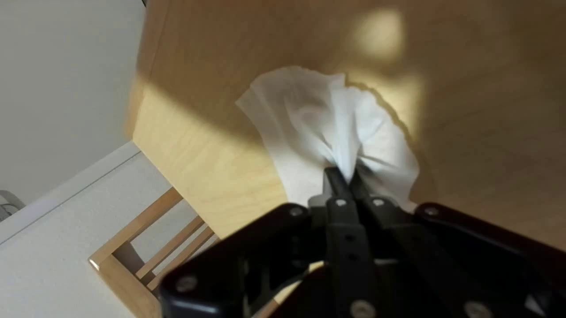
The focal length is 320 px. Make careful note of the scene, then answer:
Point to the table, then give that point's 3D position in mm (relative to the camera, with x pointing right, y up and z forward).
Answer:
(305,35), at (9, 53, 137)

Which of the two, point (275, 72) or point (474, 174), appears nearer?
point (474, 174)

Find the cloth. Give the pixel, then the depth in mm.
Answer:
[305,123], 161 mm

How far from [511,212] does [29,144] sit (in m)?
1.261

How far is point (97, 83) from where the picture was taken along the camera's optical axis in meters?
1.169

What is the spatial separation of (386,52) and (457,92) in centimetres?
2.8

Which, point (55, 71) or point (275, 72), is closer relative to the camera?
point (275, 72)

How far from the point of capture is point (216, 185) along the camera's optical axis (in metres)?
0.293

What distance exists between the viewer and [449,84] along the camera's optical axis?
11.2 cm

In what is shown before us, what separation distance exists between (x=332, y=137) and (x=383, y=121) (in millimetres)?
27

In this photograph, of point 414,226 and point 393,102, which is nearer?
point 414,226

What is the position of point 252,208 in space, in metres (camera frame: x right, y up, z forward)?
(-0.028, -0.041, 0.275)

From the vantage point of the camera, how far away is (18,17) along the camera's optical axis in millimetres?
1099

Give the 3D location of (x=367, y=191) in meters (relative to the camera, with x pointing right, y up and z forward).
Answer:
(0.037, -0.014, 0.144)

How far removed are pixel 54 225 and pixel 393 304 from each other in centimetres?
102.4

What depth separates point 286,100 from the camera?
0.165 m

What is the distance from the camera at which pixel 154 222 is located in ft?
3.160

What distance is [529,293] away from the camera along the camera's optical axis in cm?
9.4

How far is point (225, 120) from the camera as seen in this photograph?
21.9cm
